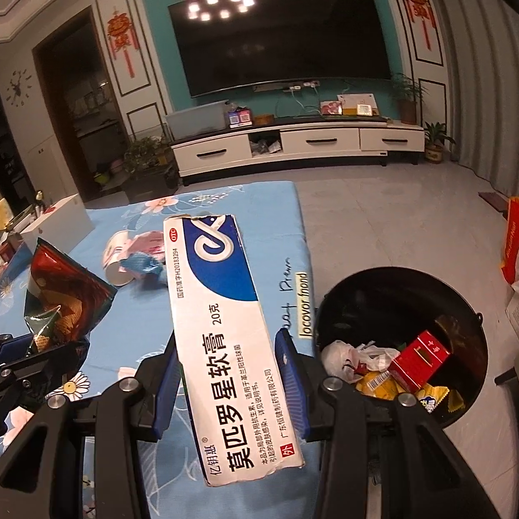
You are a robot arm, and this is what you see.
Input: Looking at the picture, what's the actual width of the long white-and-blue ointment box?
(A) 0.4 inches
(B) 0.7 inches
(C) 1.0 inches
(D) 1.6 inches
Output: D
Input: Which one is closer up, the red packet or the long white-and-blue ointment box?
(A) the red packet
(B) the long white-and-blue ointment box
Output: B
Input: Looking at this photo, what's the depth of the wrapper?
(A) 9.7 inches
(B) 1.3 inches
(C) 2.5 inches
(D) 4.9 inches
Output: D
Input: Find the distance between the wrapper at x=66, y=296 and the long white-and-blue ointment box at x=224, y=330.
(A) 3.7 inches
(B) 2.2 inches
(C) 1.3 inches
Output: A
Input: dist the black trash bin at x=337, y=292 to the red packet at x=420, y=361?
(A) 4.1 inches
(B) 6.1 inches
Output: B
